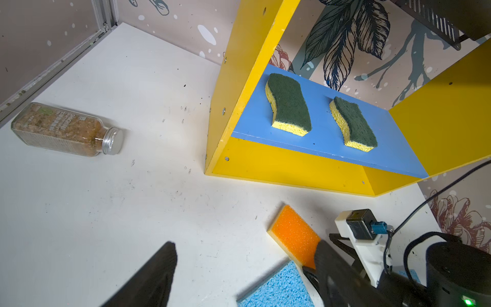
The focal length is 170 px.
<question>Suppose someone at the camera is told the dark green wavy-edged sponge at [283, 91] is rightward of the bottle at [48, 127]. Were they told the truth?
Options: yes | no</question>
<answer>yes</answer>
<question>To move the view from the dark green wavy-edged sponge over to the bottle at [48, 127], should the camera pan right or left?
Options: left | right</question>
<answer>left</answer>
<question>Would it be wrong to say the part of the blue board at [392, 157] is in the right half of the picture?
Options: yes | no</question>
<answer>no</answer>
<question>In a per-half count of items, which half's total, right or left, does the blue board at [392, 157] add to?
Options: left | right</question>
<answer>right</answer>
